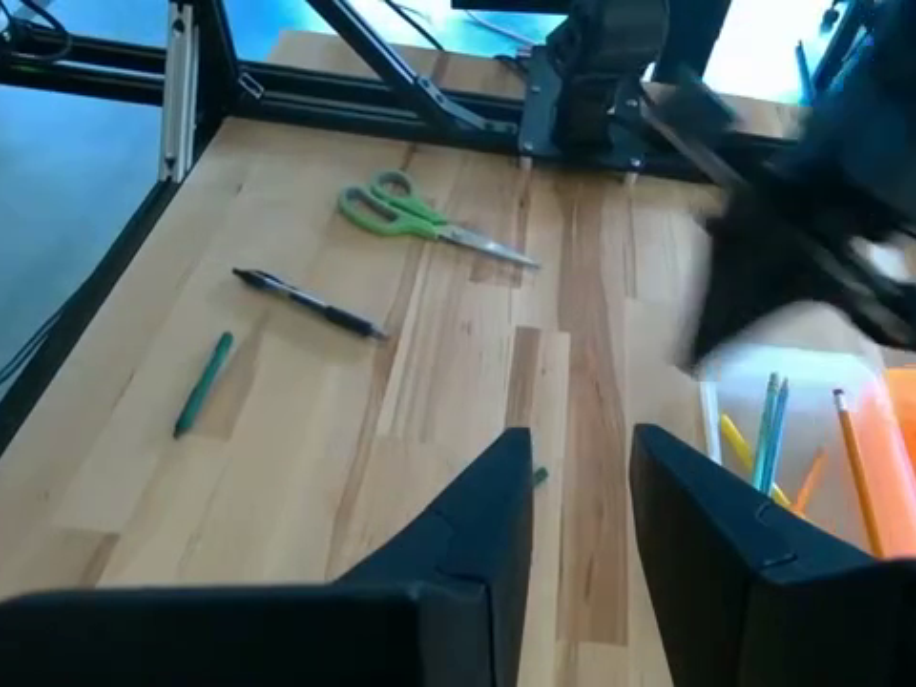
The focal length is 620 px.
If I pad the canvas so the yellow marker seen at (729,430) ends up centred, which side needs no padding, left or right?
left
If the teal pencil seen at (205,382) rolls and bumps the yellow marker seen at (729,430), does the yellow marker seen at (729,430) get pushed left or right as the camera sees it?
right
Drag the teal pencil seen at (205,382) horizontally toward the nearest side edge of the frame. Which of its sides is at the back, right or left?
right
